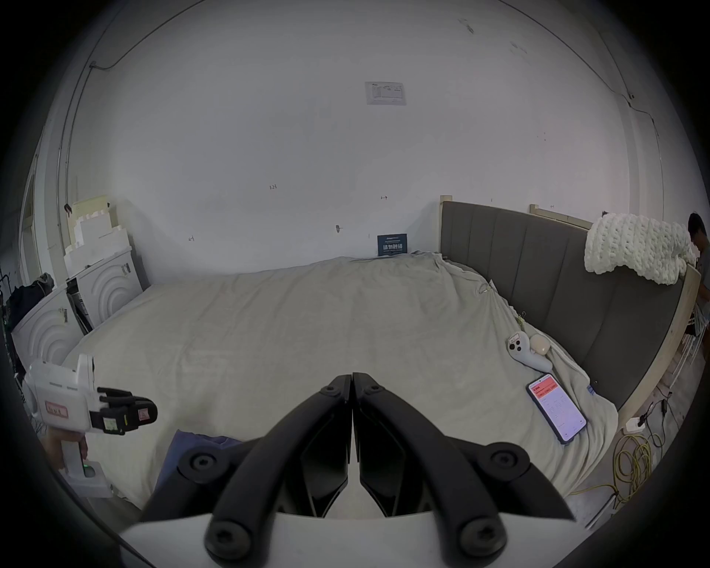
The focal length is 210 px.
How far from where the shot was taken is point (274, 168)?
39.40 inches

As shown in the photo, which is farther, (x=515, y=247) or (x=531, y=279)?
(x=515, y=247)

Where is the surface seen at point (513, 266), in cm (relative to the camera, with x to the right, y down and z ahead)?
(49.9, -5.9, 54.4)

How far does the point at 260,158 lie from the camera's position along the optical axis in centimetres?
96.7

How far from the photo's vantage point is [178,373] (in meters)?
0.410

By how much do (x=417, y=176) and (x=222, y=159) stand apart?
116.0 cm

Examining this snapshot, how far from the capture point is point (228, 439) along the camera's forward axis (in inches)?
10.84

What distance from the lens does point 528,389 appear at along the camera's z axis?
0.999 ft

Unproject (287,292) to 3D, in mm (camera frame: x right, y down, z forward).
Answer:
(-278, 32, 834)

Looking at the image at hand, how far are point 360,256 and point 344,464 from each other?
1197mm

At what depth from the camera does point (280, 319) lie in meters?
0.650

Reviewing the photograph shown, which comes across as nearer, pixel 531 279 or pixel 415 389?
pixel 415 389

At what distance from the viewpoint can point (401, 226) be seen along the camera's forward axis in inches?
47.00

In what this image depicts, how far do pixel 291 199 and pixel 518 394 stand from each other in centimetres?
125.6

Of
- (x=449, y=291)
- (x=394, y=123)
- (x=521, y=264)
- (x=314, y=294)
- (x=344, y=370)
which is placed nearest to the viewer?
(x=344, y=370)

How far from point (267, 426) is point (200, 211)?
4.287 ft

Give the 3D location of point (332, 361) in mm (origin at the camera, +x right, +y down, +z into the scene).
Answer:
(-55, 181, 475)

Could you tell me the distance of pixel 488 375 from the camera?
14.62 inches

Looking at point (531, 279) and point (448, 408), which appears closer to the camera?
point (448, 408)

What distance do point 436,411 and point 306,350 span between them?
339mm

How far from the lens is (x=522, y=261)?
0.501m

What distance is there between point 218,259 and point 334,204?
0.827 m

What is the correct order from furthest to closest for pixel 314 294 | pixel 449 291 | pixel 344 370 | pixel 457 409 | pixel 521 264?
pixel 314 294 → pixel 449 291 → pixel 521 264 → pixel 344 370 → pixel 457 409
